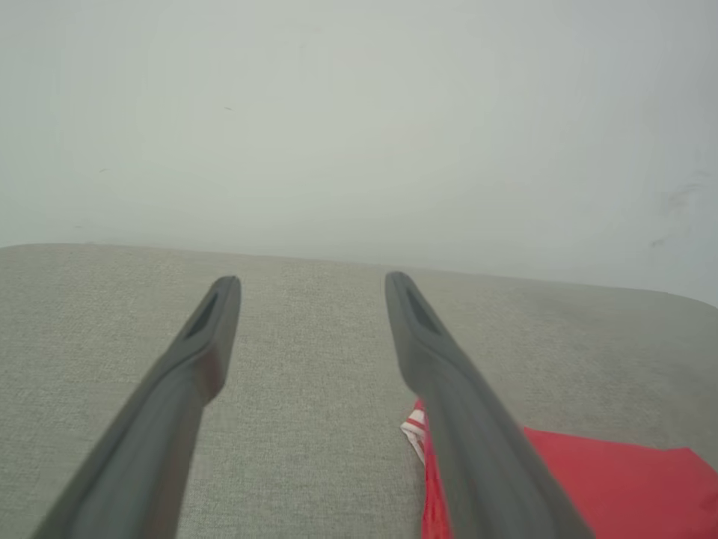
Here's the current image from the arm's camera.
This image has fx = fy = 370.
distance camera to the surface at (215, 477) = 230 millimeters
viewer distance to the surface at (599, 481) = 243 millimeters
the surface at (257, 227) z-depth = 652 millimeters
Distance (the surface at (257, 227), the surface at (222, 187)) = 92 millimeters
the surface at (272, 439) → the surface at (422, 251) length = 519 millimeters
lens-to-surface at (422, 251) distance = 720 millimeters
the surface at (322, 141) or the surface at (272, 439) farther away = the surface at (322, 141)
